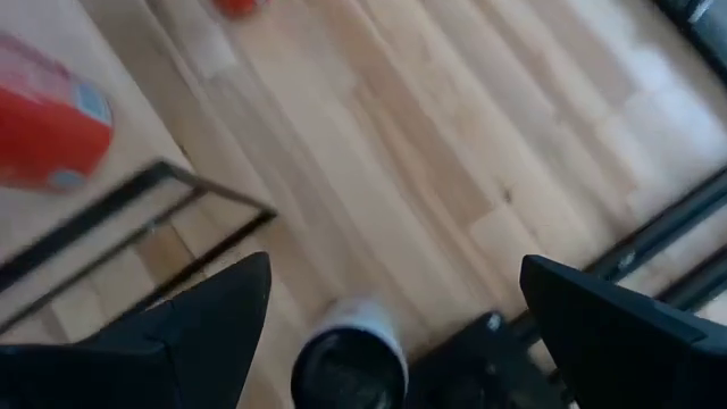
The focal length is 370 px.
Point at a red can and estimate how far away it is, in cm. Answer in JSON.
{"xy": [53, 106], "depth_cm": 15.3}
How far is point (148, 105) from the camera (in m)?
0.20
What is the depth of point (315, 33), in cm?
36.1
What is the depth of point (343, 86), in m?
0.35
